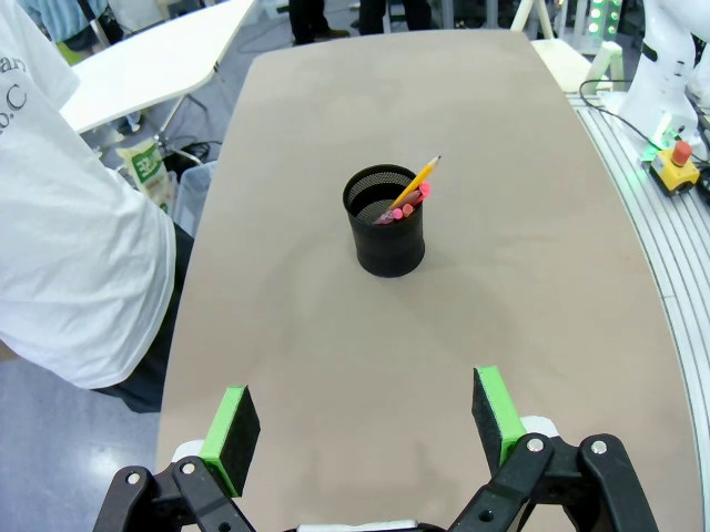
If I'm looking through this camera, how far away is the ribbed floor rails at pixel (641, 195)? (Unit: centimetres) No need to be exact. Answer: Roughly 62 cm.
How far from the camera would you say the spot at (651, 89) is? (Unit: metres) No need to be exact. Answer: Roughly 0.58 m.
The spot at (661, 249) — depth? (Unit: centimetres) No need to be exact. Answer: Roughly 56 cm.
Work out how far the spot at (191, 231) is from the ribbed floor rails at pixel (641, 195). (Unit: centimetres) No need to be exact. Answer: Roughly 170 cm.
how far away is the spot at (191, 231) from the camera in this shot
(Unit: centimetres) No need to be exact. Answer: Roughly 172 cm.
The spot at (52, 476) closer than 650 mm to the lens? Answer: No.
